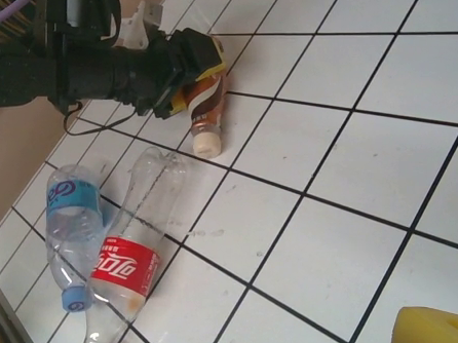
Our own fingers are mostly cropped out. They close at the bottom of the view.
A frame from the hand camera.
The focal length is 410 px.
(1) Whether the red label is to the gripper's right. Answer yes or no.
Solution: No
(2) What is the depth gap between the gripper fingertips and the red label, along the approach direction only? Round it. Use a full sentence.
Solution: Along the tool axis, the red label sits beyond the tool tip by 25 cm.
